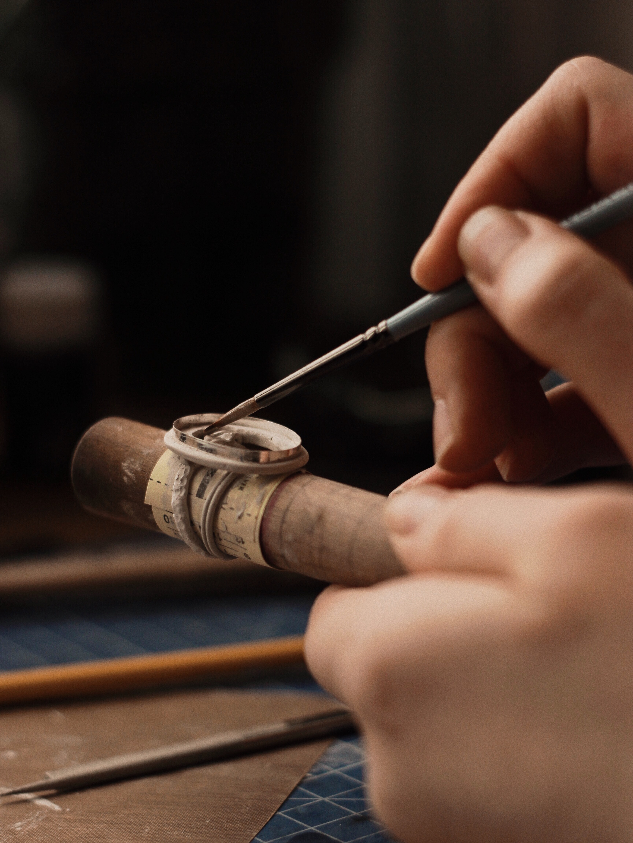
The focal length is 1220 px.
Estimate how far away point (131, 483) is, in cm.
26.1
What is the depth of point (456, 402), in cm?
25.3
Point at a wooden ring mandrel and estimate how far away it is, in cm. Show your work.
Position in the image: (289, 514)
Endpoints: (73, 456), (397, 560)
Size in the image = sqrt((397 - 73)**2 + (560 - 456)**2) = 340 px
True size ~ 6.7 cm
Distance = focal length * true size / size in the image = 1220 * 6.7 / 340 = 24.0 cm
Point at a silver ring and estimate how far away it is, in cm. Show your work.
Position in the image: (237, 445)
Endpoints: (164, 435), (306, 453)
Size in the image = sqrt((306 - 164)**2 + (453 - 435)**2) = 143 px
True size ~ 2.9 cm
Distance = focal length * true size / size in the image = 1220 * 2.9 / 143 = 24.7 cm
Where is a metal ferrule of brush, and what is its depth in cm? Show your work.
Position in the image: (329, 363)
Endpoints: (257, 402), (388, 330)
Size in the image = sqrt((388 - 257)**2 + (402 - 330)**2) = 149 px
True size ~ 3.1 cm
Distance = focal length * true size / size in the image = 1220 * 3.1 / 149 = 25.4 cm
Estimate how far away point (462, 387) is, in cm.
25.4
